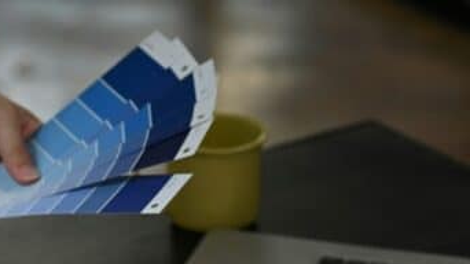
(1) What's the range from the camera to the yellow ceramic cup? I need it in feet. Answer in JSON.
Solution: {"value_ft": 8.4}
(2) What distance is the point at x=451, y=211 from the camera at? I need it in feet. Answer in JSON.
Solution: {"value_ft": 8.7}
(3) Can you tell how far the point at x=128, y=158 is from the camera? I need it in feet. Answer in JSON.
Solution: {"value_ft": 7.8}
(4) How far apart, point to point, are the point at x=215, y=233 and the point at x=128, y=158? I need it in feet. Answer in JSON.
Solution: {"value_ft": 0.7}
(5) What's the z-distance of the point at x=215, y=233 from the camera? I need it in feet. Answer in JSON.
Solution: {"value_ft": 8.4}
